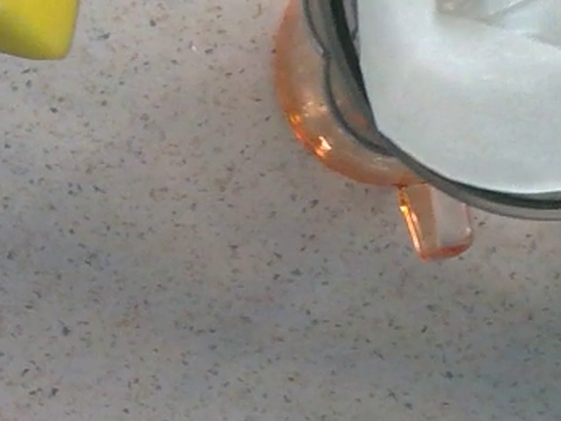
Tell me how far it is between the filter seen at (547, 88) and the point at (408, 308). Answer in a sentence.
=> The distance of the filter seen at (547, 88) from the point at (408, 308) is about 196 millimetres.
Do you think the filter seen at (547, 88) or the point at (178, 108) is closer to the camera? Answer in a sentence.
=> From the camera's viewpoint, the closer of the filter seen at (547, 88) and the point at (178, 108) is the filter seen at (547, 88).
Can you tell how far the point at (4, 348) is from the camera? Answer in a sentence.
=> The distance from the camera to the point at (4, 348) is 301 millimetres.
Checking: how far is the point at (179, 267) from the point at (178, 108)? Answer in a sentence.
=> The distance from the point at (179, 267) to the point at (178, 108) is 72 millimetres.
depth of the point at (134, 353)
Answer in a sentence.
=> The z-distance from the camera to the point at (134, 353) is 305 millimetres.
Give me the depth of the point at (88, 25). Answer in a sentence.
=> The z-distance from the camera to the point at (88, 25) is 283 millimetres.
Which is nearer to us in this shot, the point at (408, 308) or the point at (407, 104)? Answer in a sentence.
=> Checking the point at (408, 308) against the point at (407, 104), the one with less depth is the point at (407, 104).
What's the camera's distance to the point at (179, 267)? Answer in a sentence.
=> The scene depth at the point at (179, 267) is 301 millimetres.
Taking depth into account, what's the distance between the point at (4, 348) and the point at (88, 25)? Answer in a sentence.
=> The point at (88, 25) lies at a distance from the point at (4, 348) of about 151 millimetres.
